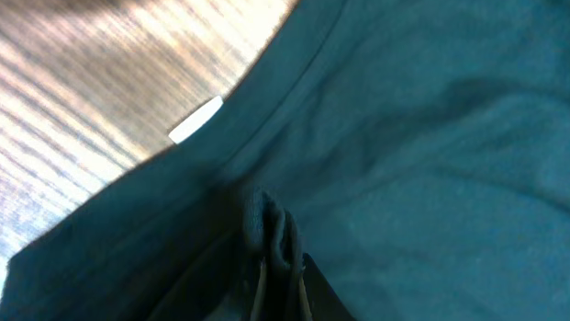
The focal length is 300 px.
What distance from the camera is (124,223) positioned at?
0.127 meters

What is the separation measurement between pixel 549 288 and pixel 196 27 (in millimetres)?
259

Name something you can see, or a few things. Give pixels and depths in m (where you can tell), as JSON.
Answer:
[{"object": "pinched cloth", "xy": [268, 223]}, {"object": "white neck tag", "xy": [195, 120], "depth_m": 0.133}]

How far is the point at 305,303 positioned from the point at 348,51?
127 mm

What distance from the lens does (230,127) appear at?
0.137 m

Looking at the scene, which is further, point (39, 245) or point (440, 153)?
point (440, 153)

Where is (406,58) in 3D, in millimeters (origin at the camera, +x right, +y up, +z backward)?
(65, 55, -161)

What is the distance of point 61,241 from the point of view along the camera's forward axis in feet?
0.394

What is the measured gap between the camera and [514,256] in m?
0.184

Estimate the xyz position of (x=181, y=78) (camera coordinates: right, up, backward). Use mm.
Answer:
(-46, 36, -131)

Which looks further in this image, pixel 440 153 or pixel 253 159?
pixel 440 153

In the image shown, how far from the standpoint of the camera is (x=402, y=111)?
0.528 feet

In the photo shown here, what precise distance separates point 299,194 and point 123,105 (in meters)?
0.088

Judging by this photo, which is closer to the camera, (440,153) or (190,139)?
(190,139)

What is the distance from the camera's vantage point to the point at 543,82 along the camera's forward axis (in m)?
0.182

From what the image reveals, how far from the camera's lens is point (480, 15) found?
168 mm

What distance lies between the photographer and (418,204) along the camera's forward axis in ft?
0.540
